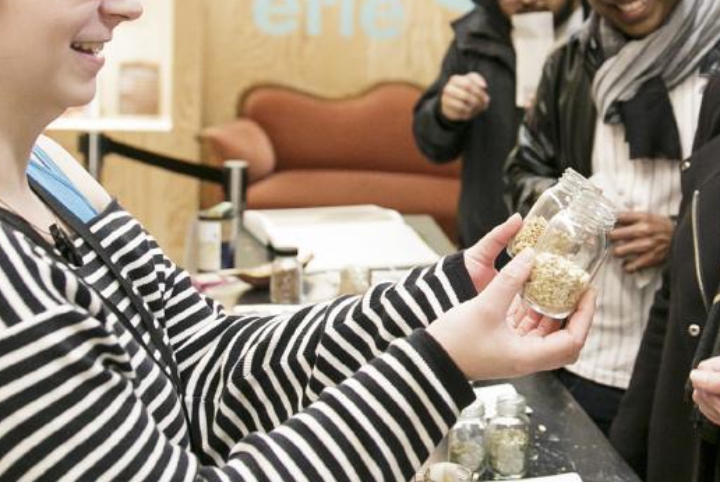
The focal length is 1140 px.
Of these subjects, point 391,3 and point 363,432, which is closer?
point 363,432

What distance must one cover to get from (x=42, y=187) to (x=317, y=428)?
0.41 meters

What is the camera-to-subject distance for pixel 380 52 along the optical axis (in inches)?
256

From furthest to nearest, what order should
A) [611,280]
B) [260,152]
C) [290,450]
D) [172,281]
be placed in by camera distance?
[260,152] → [611,280] → [172,281] → [290,450]

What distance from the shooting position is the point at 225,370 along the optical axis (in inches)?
55.3

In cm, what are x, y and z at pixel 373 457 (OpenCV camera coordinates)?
(1, 19, 101)

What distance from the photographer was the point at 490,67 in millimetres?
3638

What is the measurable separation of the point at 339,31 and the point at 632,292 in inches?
170

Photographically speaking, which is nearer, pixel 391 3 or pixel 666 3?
pixel 666 3

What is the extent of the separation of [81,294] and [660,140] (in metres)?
1.63

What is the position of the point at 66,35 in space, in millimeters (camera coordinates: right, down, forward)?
(-261, -187, 1081)

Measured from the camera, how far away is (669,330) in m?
2.07

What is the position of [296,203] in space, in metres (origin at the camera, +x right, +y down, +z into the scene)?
(-0.31, -0.20, 6.07)

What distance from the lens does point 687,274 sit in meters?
2.01

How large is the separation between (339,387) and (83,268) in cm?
31

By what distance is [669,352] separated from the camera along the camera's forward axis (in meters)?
2.05

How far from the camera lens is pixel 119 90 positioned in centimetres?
622

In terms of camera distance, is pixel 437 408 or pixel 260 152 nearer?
pixel 437 408

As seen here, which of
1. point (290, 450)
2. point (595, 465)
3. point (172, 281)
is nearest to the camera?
point (290, 450)

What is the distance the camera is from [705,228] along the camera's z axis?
6.44ft

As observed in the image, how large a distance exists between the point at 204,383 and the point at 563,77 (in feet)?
5.43

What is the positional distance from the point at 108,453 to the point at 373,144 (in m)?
5.51

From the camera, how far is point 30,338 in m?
0.92
